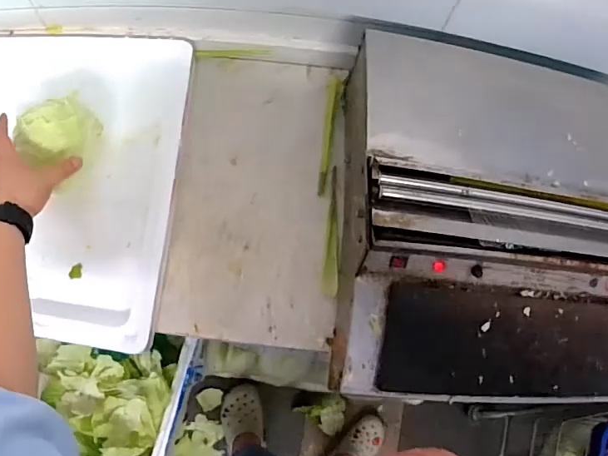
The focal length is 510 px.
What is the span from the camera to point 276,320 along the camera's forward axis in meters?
0.694

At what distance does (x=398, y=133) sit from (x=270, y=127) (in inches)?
9.30

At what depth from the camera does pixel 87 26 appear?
0.689m

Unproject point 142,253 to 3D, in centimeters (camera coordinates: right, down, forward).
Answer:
(-21.1, 3.4, 65.0)

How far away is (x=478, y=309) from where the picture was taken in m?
0.602

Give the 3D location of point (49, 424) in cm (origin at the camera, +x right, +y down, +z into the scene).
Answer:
(-17.1, 14.2, 30.9)

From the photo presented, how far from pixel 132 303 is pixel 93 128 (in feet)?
0.787

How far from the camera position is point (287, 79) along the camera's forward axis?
769 millimetres

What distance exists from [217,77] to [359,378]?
1.575 ft

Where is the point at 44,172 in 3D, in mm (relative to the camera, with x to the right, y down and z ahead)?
(-290, -64, 522)

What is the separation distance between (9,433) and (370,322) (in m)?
0.422

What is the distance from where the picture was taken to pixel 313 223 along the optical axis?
28.57 inches

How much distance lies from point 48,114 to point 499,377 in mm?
653

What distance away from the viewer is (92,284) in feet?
2.101

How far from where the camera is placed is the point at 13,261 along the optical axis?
449 mm

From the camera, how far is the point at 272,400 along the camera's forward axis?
142.3 cm

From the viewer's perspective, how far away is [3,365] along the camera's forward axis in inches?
14.20
